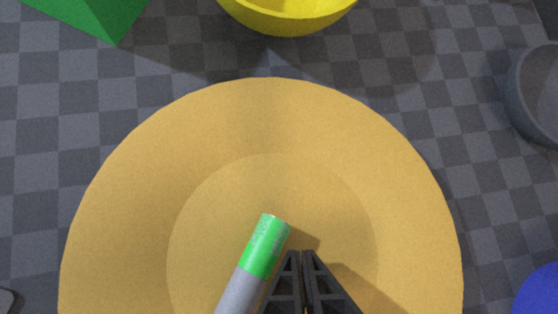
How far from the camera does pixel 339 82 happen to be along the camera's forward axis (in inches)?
7.84

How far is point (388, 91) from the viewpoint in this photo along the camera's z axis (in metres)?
0.203

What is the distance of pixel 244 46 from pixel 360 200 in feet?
0.434

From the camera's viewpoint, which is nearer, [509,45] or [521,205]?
[521,205]

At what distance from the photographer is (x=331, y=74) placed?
0.656 ft

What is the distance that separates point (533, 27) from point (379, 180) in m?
0.213

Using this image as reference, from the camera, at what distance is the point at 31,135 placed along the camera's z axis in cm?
16.2

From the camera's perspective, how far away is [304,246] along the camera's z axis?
165 millimetres

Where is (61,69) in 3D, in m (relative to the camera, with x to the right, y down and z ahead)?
(-0.137, -0.055, 0.173)

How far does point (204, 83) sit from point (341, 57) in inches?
4.00

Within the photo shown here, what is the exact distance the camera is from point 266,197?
168mm

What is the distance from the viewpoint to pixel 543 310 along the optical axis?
16.1 centimetres

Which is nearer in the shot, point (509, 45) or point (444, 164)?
point (444, 164)

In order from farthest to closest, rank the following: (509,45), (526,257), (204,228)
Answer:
(509,45) > (526,257) > (204,228)

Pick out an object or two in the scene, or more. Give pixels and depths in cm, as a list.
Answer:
- plate (246,167): 17.1 cm
- battery (255,267): 14.1 cm

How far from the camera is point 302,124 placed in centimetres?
17.6

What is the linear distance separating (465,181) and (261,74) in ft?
0.532

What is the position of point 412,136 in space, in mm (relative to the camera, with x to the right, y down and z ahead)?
(96, -15, 197)
